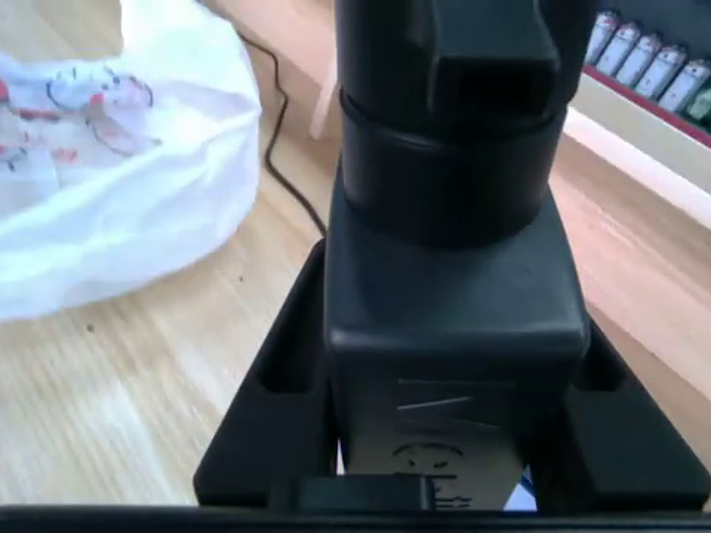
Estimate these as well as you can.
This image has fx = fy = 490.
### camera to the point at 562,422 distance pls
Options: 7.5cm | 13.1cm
7.5cm

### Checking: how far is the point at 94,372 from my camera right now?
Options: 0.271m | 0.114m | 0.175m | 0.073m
0.271m

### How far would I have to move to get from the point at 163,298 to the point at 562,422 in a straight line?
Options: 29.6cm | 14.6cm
29.6cm

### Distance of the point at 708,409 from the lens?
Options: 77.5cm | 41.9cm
41.9cm

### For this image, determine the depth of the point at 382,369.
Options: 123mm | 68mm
68mm

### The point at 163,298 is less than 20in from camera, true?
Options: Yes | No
Yes

